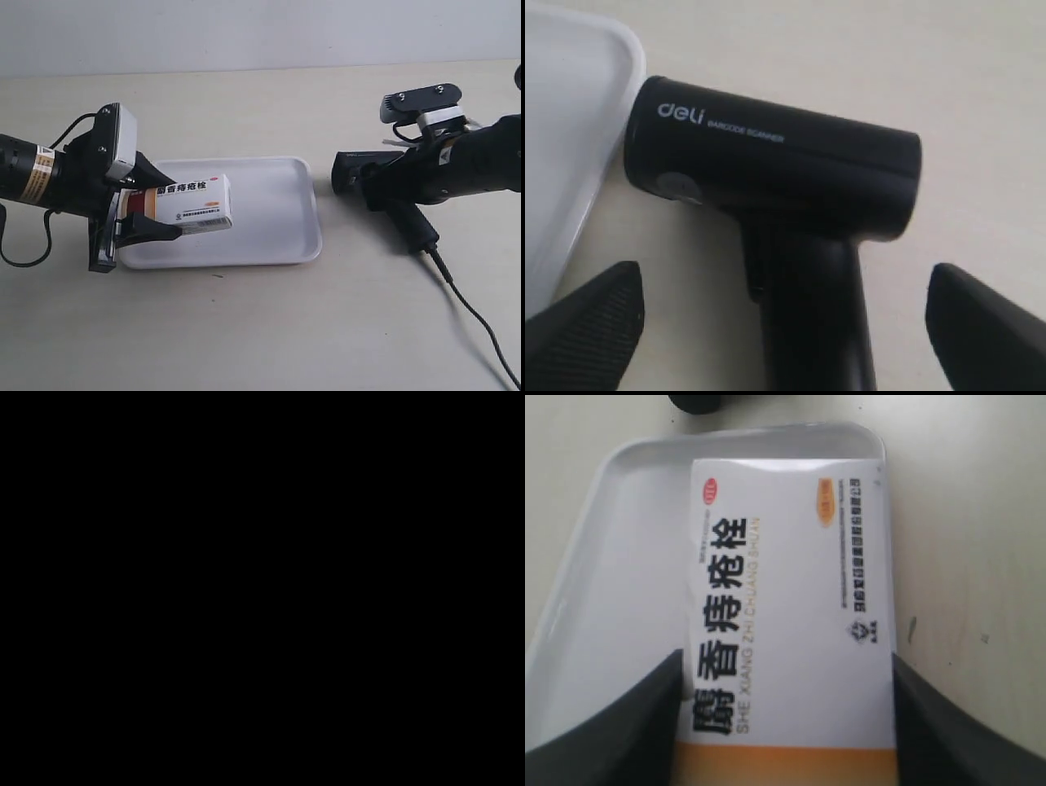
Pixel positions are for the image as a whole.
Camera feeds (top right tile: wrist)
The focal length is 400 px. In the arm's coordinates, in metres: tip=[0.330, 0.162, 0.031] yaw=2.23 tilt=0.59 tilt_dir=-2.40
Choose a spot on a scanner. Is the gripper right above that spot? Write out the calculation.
Scanner: pixel (777, 163)
Where the gripper would land: (784, 285)
Gap right in the picture ≈ -0.002 m
Gap up in the picture ≈ 0.040 m
Picture right, in the arm's axes = (cos(yaw), sin(yaw)) = (cos(2.23), sin(2.23)) = (-0.612, 0.790)
Picture up, in the arm's axes = (-sin(yaw), cos(yaw)) = (-0.790, -0.612)
Move = gap right × picture right + gap up × picture up = -0.002 × (-0.612, 0.790) + 0.040 × (-0.790, -0.612) = (-0.030, -0.026) m
Goal = tip + move = (0.330, 0.162) + (-0.030, -0.026) = (0.300, 0.136) m
Length of the move = √((-0.030)² + (-0.026)²) = 0.040 m
Lined up (within 0.02 m)? 0.040 ≥ 0.02, so no
